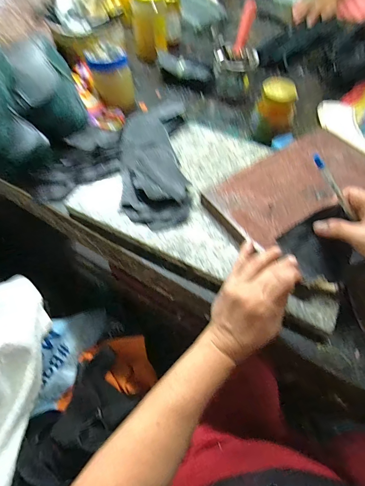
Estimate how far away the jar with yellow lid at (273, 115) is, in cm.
50.3
